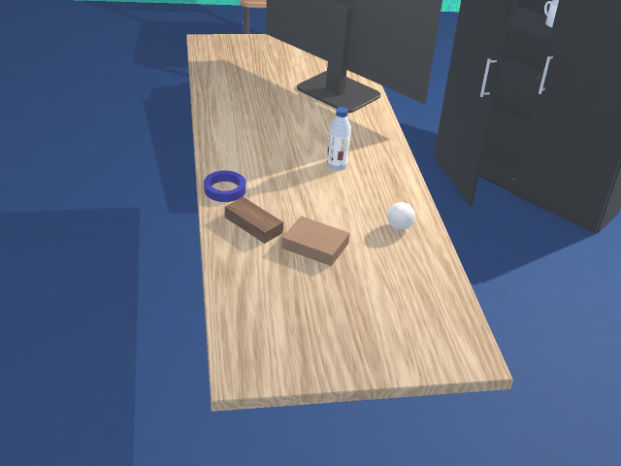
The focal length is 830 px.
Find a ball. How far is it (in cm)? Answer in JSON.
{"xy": [401, 216], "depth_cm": 196.8}
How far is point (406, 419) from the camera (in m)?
2.499
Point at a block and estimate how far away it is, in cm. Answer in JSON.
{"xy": [253, 219], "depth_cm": 195.6}
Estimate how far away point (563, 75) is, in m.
3.092
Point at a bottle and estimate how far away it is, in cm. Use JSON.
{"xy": [339, 141], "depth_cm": 214.7}
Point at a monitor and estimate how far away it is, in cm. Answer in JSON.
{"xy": [360, 45], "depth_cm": 240.2}
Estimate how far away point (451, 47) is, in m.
4.605
